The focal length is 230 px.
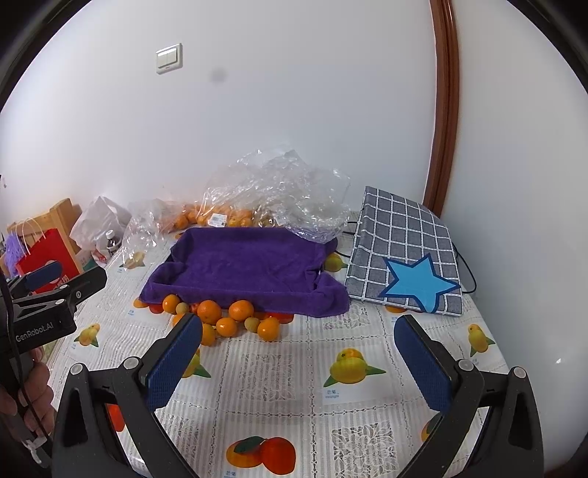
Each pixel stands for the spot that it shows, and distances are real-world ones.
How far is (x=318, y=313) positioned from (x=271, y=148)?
464 millimetres

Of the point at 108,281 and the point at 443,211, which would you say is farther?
the point at 443,211

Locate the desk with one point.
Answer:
[279, 382]

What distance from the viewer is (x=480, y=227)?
1.429 ft

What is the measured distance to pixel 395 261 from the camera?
438mm

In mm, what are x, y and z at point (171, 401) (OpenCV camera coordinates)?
(-175, 209, 224)

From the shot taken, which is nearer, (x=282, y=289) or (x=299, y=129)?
(x=282, y=289)

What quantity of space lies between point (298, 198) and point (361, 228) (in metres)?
0.17

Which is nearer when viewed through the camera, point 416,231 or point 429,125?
point 416,231

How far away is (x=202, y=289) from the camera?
1.179 feet

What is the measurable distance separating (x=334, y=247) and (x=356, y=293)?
14.9 centimetres

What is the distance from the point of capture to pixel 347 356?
0.30 m

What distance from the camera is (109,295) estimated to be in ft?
1.22

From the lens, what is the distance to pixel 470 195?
0.47 meters

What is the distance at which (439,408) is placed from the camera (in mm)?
55

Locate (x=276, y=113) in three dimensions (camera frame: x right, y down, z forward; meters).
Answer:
(-0.061, -0.368, 0.530)

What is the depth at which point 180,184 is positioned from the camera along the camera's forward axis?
0.64 meters

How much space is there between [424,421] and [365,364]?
0.418ft
